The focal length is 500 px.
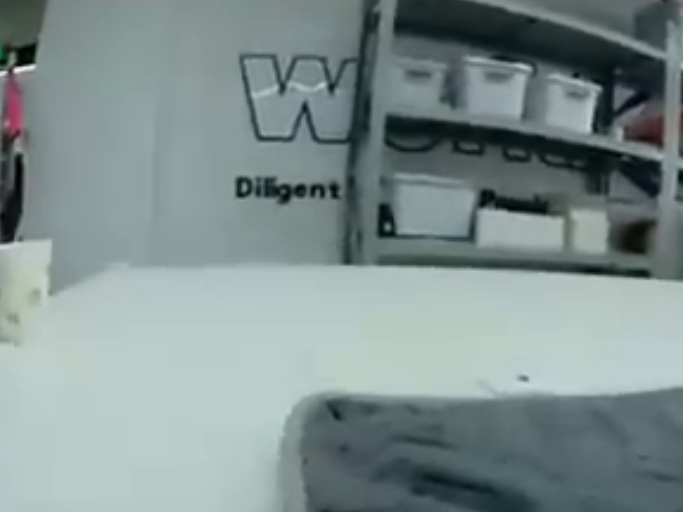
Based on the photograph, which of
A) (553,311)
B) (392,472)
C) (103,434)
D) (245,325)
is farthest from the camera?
(553,311)

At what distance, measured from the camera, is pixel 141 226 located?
2409mm

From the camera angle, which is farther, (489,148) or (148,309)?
(489,148)

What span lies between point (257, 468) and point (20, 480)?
0.391 ft

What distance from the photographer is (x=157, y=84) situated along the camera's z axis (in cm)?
233.8

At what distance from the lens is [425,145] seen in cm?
263.4

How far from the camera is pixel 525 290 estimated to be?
72.8cm

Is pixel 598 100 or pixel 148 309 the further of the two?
pixel 598 100

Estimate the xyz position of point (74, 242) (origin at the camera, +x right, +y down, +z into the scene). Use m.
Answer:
(-1.369, -0.117, 2.315)

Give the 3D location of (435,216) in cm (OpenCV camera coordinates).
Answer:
(42.4, -18.3, 228.2)

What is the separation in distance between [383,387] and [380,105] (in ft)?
5.858

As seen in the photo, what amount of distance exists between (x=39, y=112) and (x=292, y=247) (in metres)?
1.568

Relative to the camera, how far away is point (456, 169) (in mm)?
2674

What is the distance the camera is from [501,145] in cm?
268.7

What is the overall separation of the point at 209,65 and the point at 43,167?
97.5 centimetres

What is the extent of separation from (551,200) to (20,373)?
2.882m

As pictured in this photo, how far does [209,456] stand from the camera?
22.0 centimetres

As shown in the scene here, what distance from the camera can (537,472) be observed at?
0.183 metres

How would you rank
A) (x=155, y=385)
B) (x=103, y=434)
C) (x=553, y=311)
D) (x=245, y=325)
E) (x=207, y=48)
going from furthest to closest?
(x=207, y=48), (x=553, y=311), (x=245, y=325), (x=155, y=385), (x=103, y=434)

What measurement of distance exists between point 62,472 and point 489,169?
273.9cm

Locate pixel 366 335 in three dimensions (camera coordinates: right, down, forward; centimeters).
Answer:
(2.2, 7.0, 43.9)

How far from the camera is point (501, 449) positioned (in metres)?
0.205
